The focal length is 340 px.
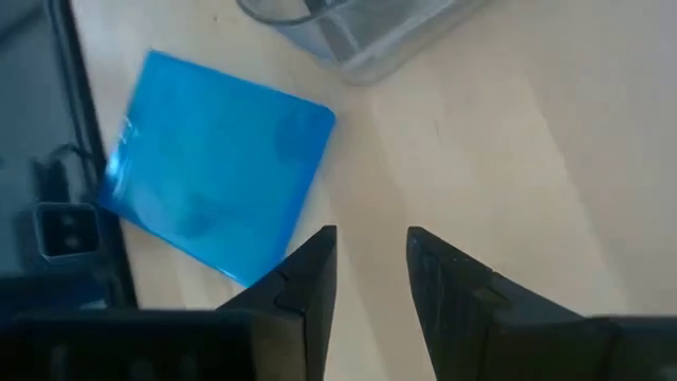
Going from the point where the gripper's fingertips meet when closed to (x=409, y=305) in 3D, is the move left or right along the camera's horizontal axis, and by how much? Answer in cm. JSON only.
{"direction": "right", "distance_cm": 3.6}

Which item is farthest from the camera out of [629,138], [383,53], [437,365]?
[383,53]

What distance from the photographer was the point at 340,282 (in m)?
0.23

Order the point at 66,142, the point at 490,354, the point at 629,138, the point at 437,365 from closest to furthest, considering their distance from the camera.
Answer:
the point at 490,354 < the point at 437,365 < the point at 629,138 < the point at 66,142

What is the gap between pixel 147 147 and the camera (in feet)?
0.94

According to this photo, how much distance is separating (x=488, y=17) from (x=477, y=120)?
66 millimetres

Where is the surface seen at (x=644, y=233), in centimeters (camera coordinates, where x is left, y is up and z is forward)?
(-16.8, -2.3, 18.5)

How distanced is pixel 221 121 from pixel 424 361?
0.22 metres

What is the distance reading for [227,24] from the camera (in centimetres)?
27.5

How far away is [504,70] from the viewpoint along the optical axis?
210 millimetres

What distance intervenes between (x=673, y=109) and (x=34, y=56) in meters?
0.51

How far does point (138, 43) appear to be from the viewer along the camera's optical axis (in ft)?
1.00

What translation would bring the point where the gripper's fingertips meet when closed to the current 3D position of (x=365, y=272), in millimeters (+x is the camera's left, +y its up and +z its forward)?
(-8, -36, 121)

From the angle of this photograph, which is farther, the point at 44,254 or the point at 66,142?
the point at 66,142

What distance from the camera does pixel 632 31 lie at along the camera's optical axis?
19.1 centimetres

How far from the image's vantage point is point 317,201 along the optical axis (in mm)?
243

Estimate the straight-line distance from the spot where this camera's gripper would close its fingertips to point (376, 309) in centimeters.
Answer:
13.3

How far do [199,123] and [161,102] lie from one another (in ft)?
0.15

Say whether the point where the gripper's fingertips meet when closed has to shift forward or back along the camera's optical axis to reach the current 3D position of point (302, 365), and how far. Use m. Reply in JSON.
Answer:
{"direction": "back", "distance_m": 0.046}

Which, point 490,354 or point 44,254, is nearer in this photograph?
point 490,354

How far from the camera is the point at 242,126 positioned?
0.848 ft

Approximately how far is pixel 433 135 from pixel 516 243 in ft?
0.27

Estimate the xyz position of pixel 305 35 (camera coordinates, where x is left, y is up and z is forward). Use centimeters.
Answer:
(2.4, 11.6, 25.3)

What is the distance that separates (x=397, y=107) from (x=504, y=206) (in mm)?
93

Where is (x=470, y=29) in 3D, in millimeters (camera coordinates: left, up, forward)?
(-85, 104, 217)

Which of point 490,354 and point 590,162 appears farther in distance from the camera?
point 590,162

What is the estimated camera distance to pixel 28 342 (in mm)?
34
